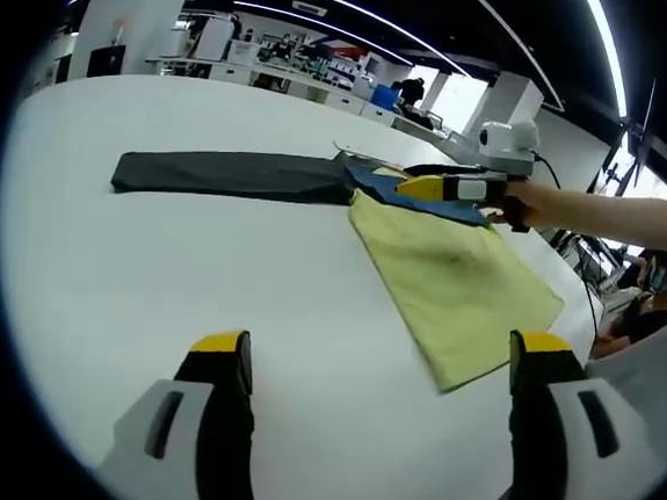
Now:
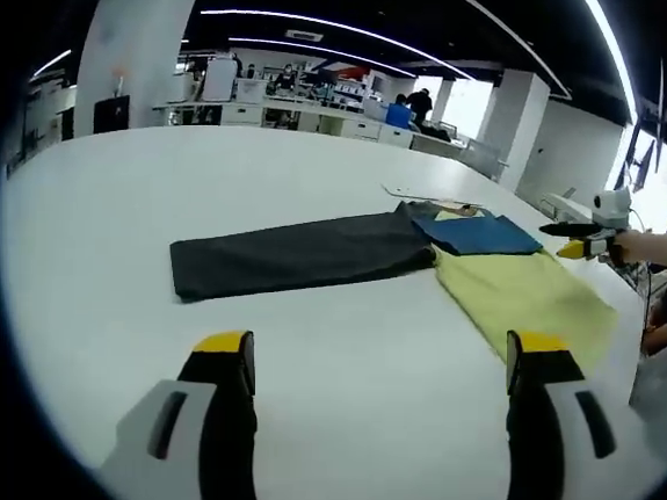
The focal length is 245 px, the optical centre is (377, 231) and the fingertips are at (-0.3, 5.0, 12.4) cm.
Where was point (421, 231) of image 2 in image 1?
[351, 176]
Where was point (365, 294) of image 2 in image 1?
[279, 215]
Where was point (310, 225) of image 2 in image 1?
[248, 154]
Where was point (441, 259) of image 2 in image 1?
[357, 197]
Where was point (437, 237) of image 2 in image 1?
[364, 182]
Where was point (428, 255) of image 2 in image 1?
[345, 192]
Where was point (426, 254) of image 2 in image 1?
[343, 191]
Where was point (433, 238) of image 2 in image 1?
[360, 183]
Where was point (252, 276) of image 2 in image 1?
[182, 181]
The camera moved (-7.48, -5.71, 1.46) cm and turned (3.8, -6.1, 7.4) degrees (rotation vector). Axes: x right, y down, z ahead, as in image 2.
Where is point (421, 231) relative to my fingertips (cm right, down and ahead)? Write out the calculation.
Match in image 1: (351, 176)
Lens distortion: small
Without the rotation = (351, 176) rotated by (-3.8, 6.1, -7.4) degrees = (372, 195)
Disparity in x = 372 - 421 = -49 px
Pixels from centre = 372 - 377 = -5 px
Depth = (focal length × move right - pixels from centre × move ahead) / disparity = (245 × (-7.48) - (-5) × 1.46) / (-49) = (-1832.6 - (-7.3)) / (-49) = -1825.3 / (-49) = 37.3 cm
Right of the camera = (x - centre x) × depth / focal length = (421 - 377) × 37.3 / 245 = 6.7 cm
Down from the camera = (y - centre y) × depth / focal length = (231 - 231) × 37.3 / 245 = 0.0 cm
Offset = (right, down, depth) - fingertips = (6.7, 0.0, 37.3) - (-0.3, 5.0, 12.4) = (7.0, -5.0, 24.9) cm
If I closed now, would that point be between the fingertips? no
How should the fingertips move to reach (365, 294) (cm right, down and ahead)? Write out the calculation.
Match in image 1: (279, 215)
Lens distortion: too large to triangulate
Estimated depth ≈ 23.6 cm
Right of the camera = (x - centre x) × depth / focal length = (365 - 377) × 23.6 / 245 = -1.2 cm
Down from the camera = (y - centre y) × depth / focal length = (294 - 231) × 23.6 / 245 = 6.1 cm
Offset = (right, down, depth) - fingertips = (-1.2, 6.1, 23.6) - (-0.3, 5.0, 12.4) = (-0.9, 1.1, 11.2) cm
If I closed now, would that point be between the fingertips? no
